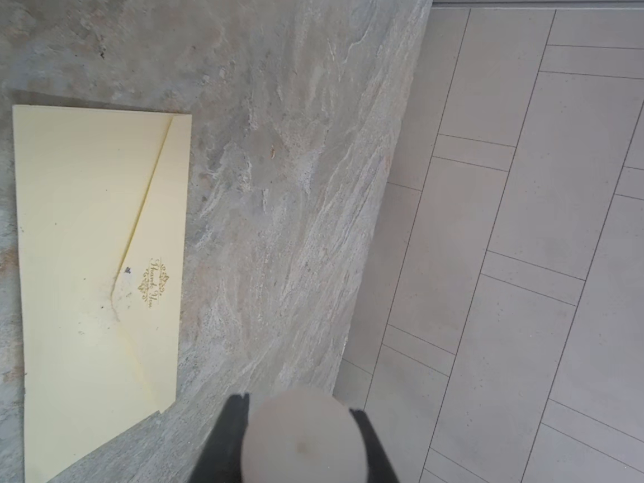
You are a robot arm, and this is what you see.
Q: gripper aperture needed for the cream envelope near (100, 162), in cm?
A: That'd be about 10.8 cm.
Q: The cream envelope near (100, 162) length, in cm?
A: Best guess, 21.7 cm.
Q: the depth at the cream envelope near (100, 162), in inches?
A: It's 8.5 in away.
